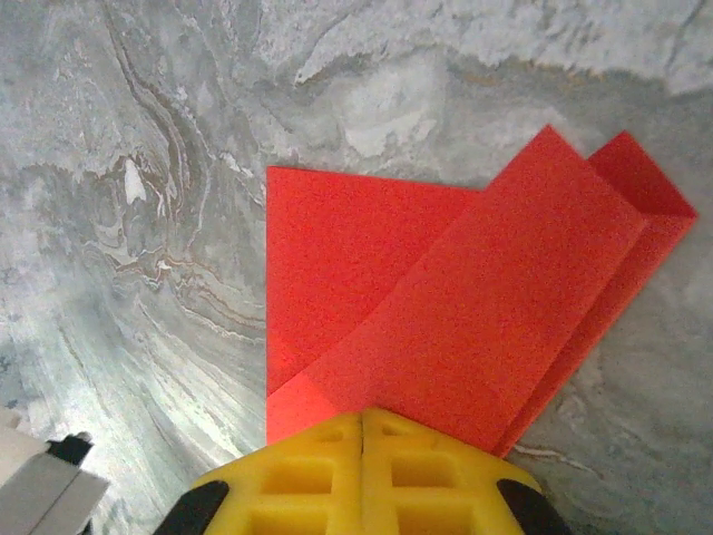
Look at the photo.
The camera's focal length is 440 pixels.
<question>What is the depth value of the surface at (x=593, y=372)? I need it in cm.</question>
<answer>6.1 centimeters.</answer>
<question>Given the surface at (x=193, y=119) and the paper at (x=446, y=302), return the one farther from the camera.</question>
<answer>The surface at (x=193, y=119).</answer>
<question>Distance of the surface at (x=57, y=48) from camera < 11 centimeters? Return a boolean.</question>
<answer>False</answer>
<question>nearer the camera? the surface at (x=89, y=19) or the surface at (x=372, y=138)</question>
<answer>The surface at (x=372, y=138).</answer>
<question>Which would the camera see as farther away: the surface at (x=221, y=79) or the surface at (x=46, y=220)?</question>
<answer>The surface at (x=46, y=220).</answer>
